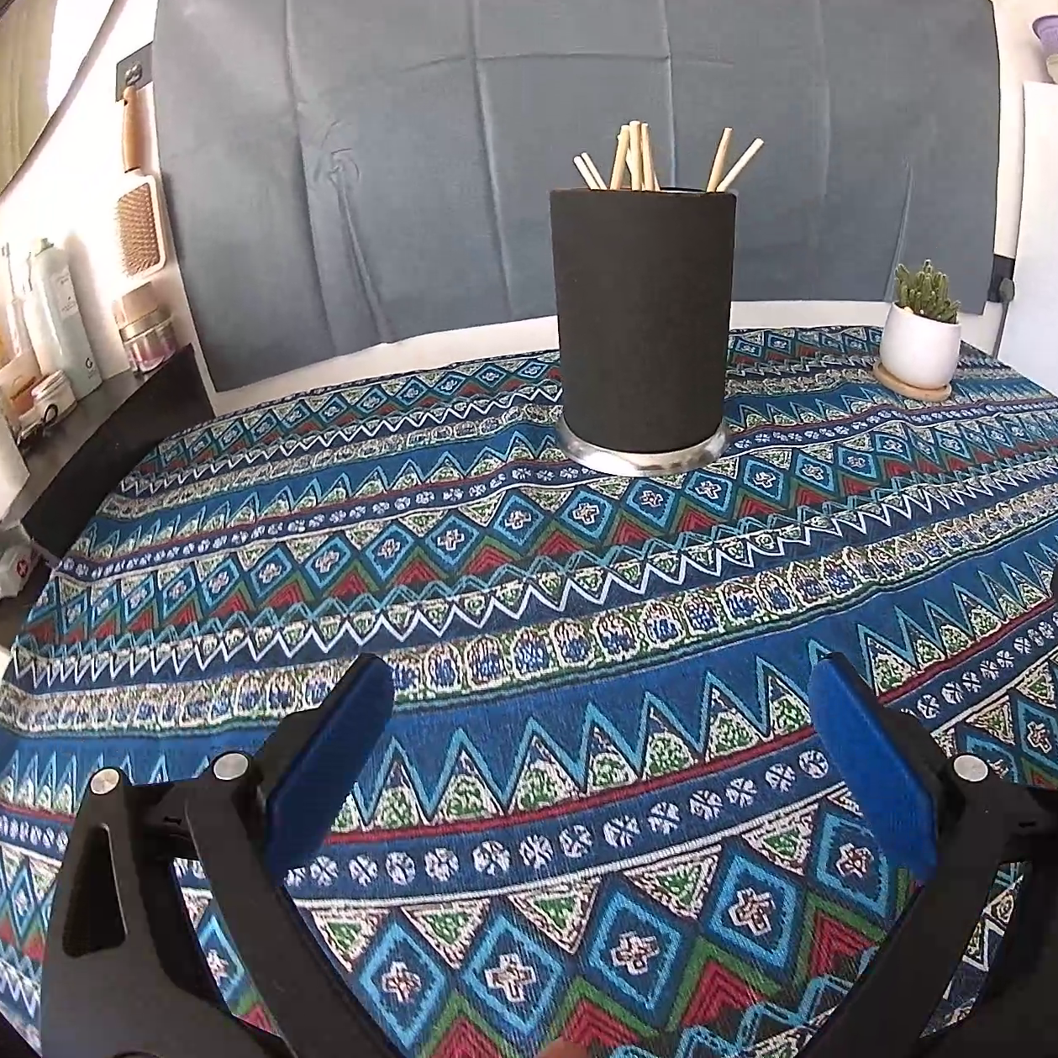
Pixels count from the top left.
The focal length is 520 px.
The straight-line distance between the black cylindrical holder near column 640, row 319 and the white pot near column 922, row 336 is 289 mm.
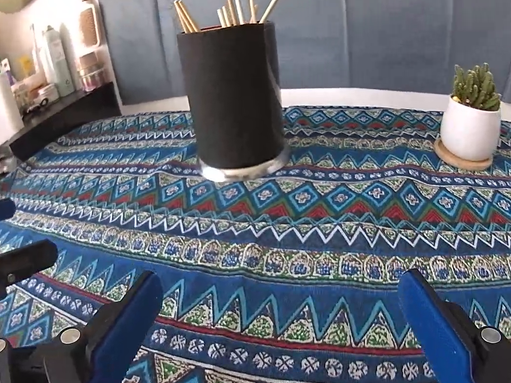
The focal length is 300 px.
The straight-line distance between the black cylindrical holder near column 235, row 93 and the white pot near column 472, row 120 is 262 mm.
